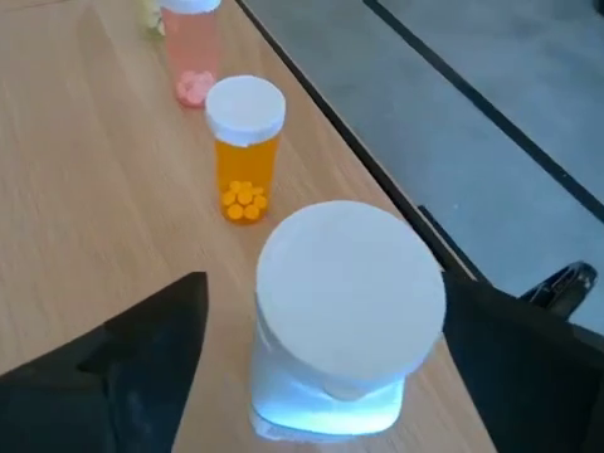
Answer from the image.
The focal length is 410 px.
> The spot at pixel (167, 325) is how far from the camera?
Approx. 0.078 metres.
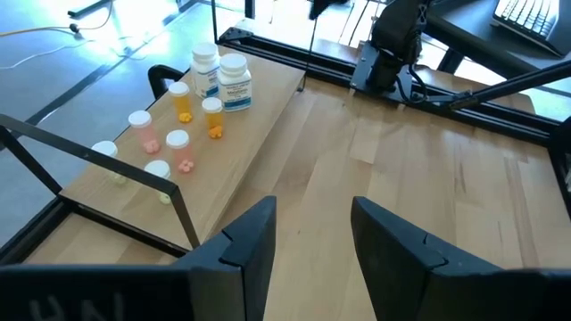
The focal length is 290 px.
> The spot at pixel (34, 71) is how far from the camera?
Approx. 1.709 metres.
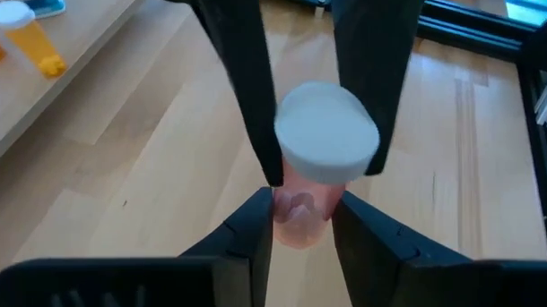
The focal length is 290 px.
> The spot at pixel (234, 5) is how far from the camera?
Approx. 0.078 metres.
